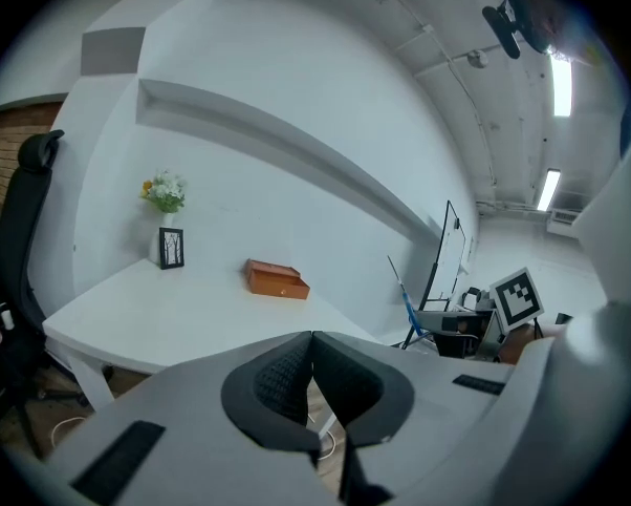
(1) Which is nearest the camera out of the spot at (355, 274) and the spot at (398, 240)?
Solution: the spot at (355, 274)
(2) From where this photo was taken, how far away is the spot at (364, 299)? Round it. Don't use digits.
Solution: one hundred forty centimetres
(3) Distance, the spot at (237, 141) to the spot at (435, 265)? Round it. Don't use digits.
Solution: one hundred eighty-one centimetres
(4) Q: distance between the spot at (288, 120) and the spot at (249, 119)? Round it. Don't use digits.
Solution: twenty-one centimetres
